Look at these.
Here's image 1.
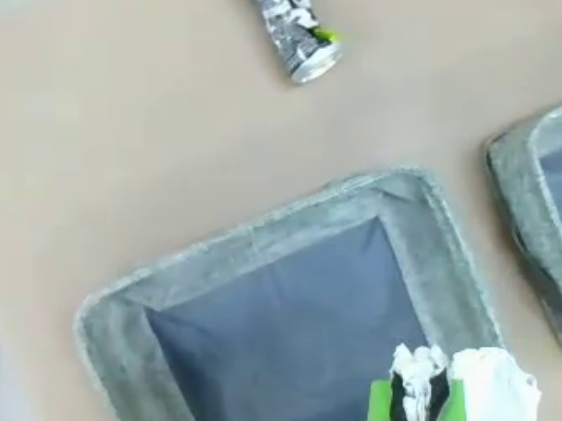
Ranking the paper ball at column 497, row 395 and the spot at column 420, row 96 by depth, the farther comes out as the spot at column 420, row 96.
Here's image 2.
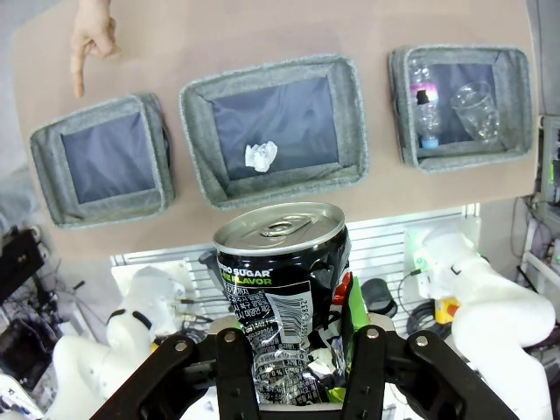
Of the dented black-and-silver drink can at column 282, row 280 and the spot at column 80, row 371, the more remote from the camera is the spot at column 80, row 371.
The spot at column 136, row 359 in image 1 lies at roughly 48cm from the camera.
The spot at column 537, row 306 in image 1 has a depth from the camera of 50cm.
